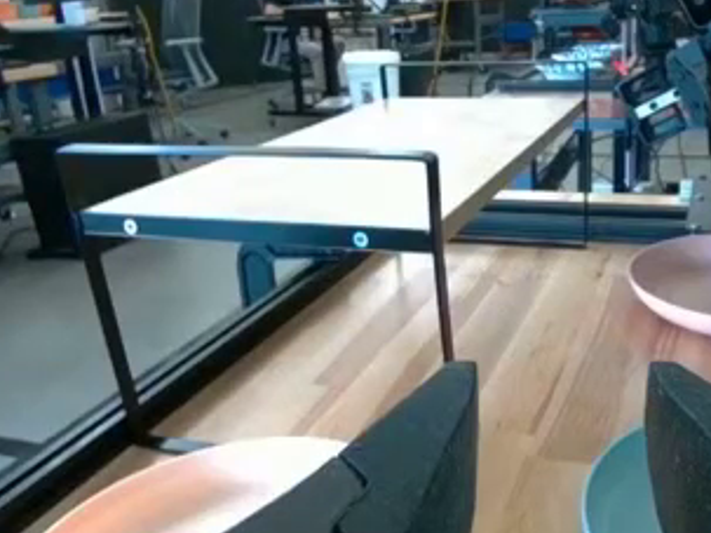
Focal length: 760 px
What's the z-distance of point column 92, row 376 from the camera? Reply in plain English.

Somewhere near 262.9 cm.

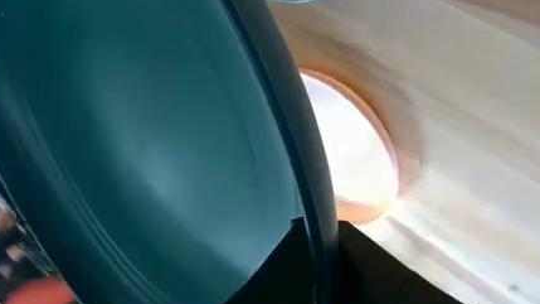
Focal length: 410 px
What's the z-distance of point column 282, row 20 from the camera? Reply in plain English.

Somewhere near 37.2 cm.

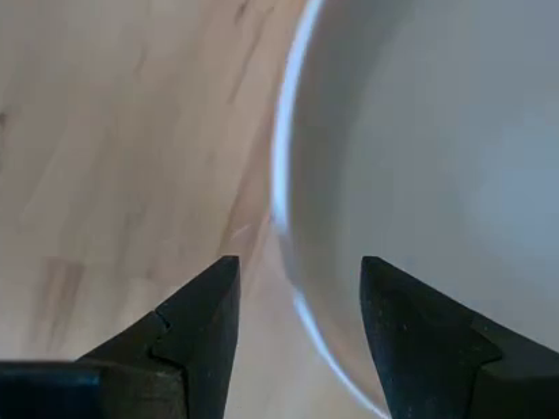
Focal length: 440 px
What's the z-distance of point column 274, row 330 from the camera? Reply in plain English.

Somewhere near 13.1 cm.

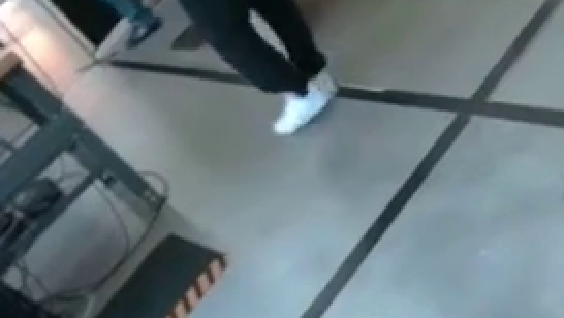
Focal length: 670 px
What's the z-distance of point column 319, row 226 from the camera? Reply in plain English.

Somewhere near 234.8 cm.

